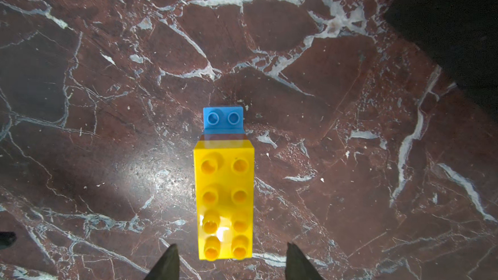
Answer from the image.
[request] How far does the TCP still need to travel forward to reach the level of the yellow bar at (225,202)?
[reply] Around 0.7 inches to go.
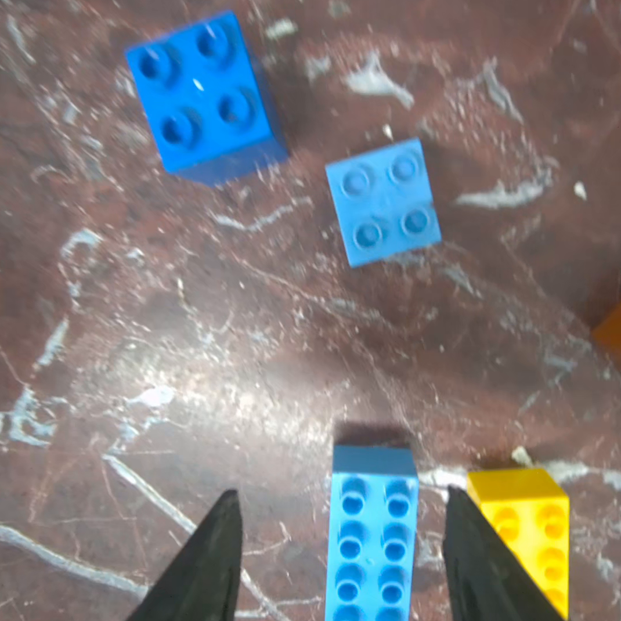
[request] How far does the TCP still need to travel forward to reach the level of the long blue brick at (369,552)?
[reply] Around 1.0 inches to go.
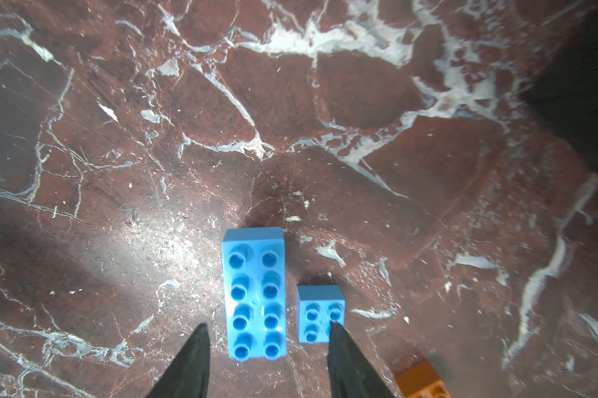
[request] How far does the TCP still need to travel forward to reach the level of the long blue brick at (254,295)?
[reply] Around 1.1 inches to go.
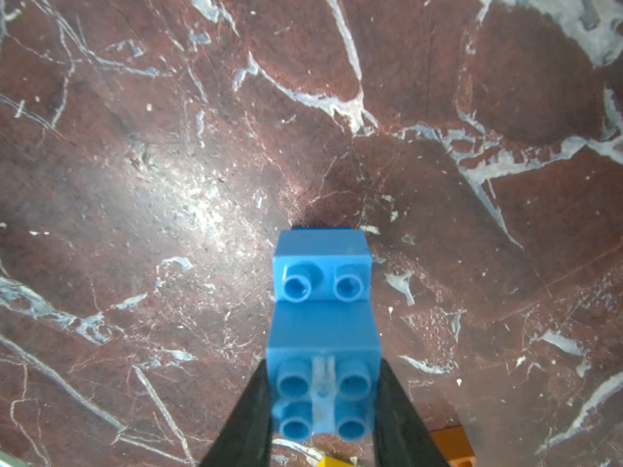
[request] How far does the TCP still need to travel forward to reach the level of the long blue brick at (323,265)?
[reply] Around 0.4 inches to go.
